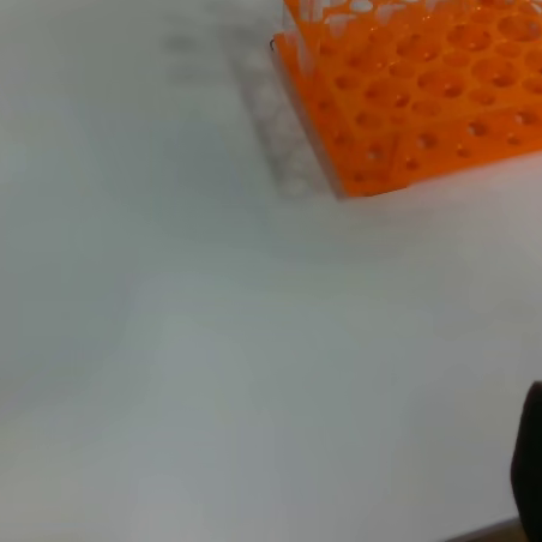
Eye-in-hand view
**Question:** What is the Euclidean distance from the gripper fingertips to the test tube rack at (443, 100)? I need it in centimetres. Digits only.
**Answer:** 33.1

